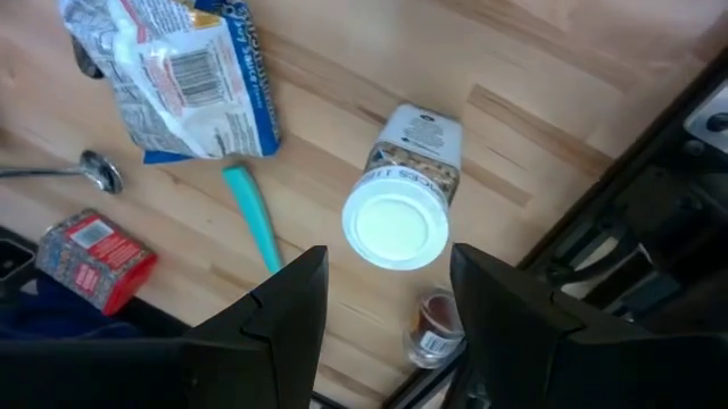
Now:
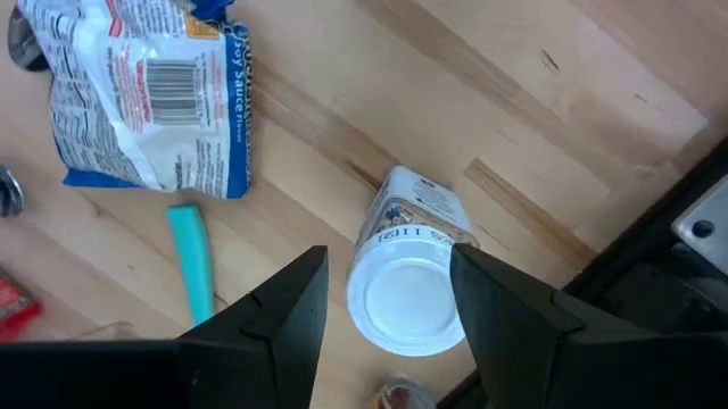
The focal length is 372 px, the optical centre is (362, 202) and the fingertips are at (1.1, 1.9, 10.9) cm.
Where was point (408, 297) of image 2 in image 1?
[391, 224]
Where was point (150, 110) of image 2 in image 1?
[183, 97]
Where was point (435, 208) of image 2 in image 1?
[421, 145]
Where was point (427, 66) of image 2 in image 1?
[415, 4]
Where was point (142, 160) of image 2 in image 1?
[189, 138]
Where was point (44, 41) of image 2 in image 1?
[96, 58]
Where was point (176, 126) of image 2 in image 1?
[206, 106]
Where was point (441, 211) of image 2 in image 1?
[427, 147]
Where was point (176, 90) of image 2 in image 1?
[198, 76]
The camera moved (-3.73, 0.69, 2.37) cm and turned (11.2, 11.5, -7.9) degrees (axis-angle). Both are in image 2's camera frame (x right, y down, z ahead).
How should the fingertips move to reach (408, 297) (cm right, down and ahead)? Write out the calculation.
In image 1: (391, 224)
Lens distortion: small
Corrected for the turn = (391, 224) rotated by (-11.2, -11.5, 7.9) degrees = (307, 298)
Shift in x = 307 - 408 = -101 px
Pixels from centre = 307 - 362 = -55 px
Depth = (focal length * move right - pixels from centre * move ahead) / shift = (372 * (-3.73) - (-55) * 2.37) / (-101) = (-1387.56 - (-130.35)) / (-101) = -1257.21 / (-101) = 12.4 cm
Right of the camera = (x - centre x) * depth / focal length = (408 - 362) * 12.4 / 372 = 1.5 cm
Down from the camera = (y - centre y) * depth / focal length = (297 - 202) * 12.4 / 372 = 3.2 cm
Offset = (right, down, depth) - fingertips = (1.5, 3.2, 12.4) - (1.1, 1.9, 10.9) = (0.4, 1.3, 1.5) cm
If I closed now, would that point be between the fingertips? no
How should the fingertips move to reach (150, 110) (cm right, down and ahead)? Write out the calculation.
In image 1: (183, 97)
Lens distortion: small
Corrected for the turn = (183, 97) rotated by (-11.2, -11.5, 7.9) degrees = (104, 134)
Shift in x = 104 - 150 = -46 px
Pixels from centre = 104 - 362 = -258 px
Depth = (focal length * move right - pixels from centre * move ahead) / shift = (372 * (-3.73) - (-258) * 2.37) / (-46) = (-1387.56 - (-611.46)) / (-46) = -776.1 / (-46) = 16.9 cm
Right of the camera = (x - centre x) * depth / focal length = (150 - 362) * 16.9 / 372 = -9.6 cm
Down from the camera = (y - centre y) * depth / focal length = (110 - 202) * 16.9 / 372 = -4.2 cm
Offset = (right, down, depth) - fingertips = (-9.6, -4.2, 16.9) - (1.1, 1.9, 10.9) = (-10.7, -6.1, 6.0) cm
If I closed now, would that point be between the fingertips? no
